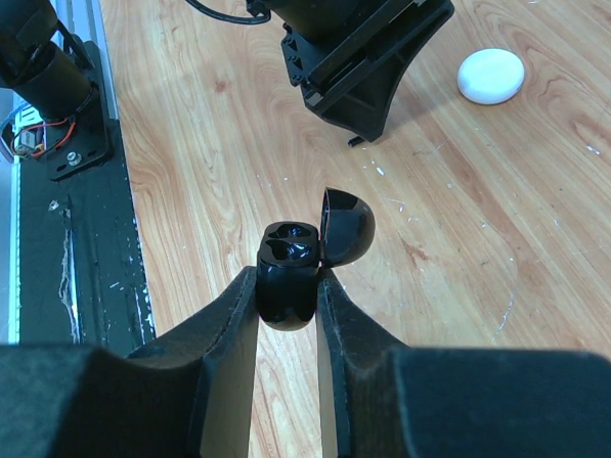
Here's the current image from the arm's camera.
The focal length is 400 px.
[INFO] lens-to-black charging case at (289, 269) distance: 0.122 meters
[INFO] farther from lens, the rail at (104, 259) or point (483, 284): The rail at (104, 259)
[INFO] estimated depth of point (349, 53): 0.224 meters
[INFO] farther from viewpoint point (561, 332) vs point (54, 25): Point (54, 25)
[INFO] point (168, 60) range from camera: 0.447 meters
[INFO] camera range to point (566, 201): 0.272 meters
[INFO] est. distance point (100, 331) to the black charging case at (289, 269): 0.260 meters
